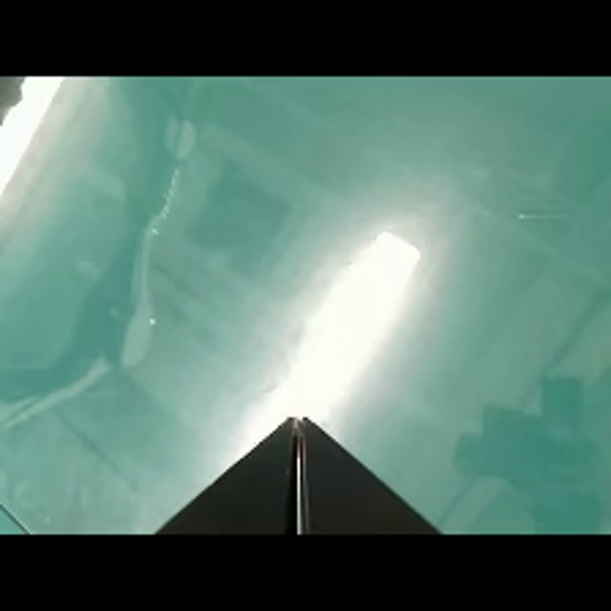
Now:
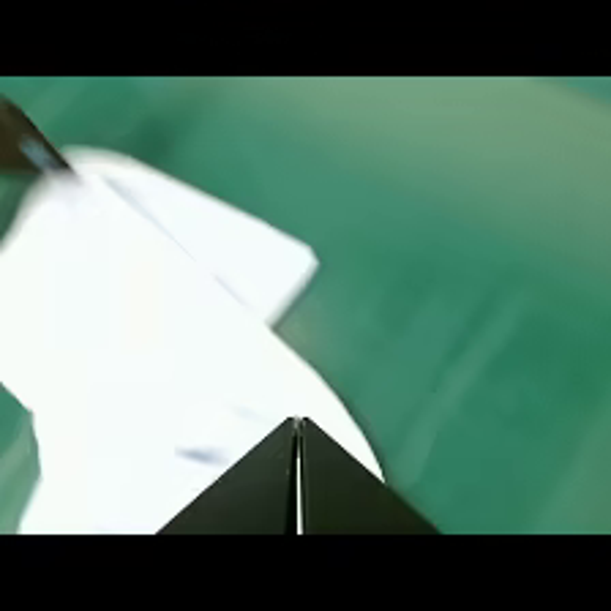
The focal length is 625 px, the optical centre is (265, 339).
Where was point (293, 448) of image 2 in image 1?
on the gripper
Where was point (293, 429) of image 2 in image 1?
on the gripper
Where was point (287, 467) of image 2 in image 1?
on the gripper
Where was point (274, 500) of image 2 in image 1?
on the gripper
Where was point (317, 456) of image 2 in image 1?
on the gripper
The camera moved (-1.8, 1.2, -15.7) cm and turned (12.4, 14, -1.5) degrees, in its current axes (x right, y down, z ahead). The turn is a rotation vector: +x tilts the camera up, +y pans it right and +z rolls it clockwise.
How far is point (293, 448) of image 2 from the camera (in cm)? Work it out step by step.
Same point in image 1: it moves with the camera, so can't triangulate
Depth ≈ 14.4 cm
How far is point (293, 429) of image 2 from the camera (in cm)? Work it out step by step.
Same point in image 1: it moves with the camera, so can't triangulate
Depth ≈ 15.7 cm
